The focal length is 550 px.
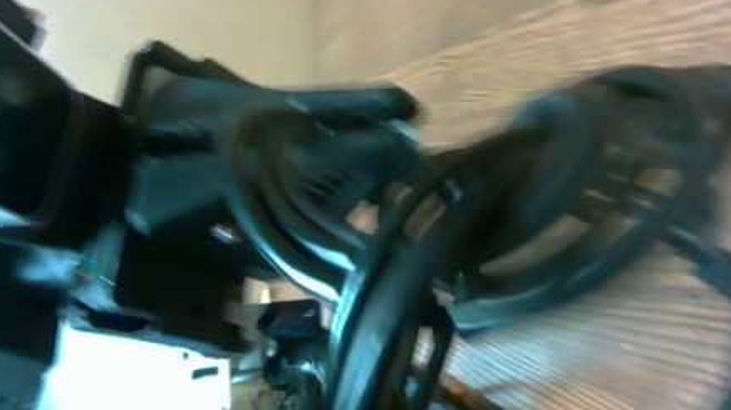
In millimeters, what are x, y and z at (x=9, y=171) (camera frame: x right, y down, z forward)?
(-88, -8, 132)

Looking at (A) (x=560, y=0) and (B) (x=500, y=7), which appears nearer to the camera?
(A) (x=560, y=0)

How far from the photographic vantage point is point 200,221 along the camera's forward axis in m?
0.150

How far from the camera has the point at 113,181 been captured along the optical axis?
162mm

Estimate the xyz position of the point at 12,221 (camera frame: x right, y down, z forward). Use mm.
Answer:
(-91, 4, 139)

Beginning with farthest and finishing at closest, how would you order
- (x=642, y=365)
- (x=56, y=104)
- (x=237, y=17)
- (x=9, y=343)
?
(x=237, y=17) → (x=642, y=365) → (x=9, y=343) → (x=56, y=104)

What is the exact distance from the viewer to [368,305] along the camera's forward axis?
8.3 centimetres

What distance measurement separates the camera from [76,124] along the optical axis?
15.3 centimetres

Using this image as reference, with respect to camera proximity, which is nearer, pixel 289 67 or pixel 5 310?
pixel 5 310

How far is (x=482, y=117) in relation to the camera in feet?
1.685

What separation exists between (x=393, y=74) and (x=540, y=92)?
29.8cm

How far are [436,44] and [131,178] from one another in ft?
1.598

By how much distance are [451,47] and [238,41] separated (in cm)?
54.8

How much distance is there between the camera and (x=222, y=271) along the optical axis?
0.588 feet

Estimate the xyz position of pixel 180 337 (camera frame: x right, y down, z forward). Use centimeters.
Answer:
(-5.8, 4.2, 17.0)

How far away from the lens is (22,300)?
230mm

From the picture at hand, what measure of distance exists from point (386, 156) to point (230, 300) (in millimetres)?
84

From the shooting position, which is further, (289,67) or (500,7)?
(289,67)

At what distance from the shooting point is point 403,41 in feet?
2.197

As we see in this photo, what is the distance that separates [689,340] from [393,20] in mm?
516

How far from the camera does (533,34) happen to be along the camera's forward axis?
0.440m

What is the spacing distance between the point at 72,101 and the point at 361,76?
0.675 m

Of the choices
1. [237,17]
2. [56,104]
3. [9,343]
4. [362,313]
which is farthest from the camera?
[237,17]
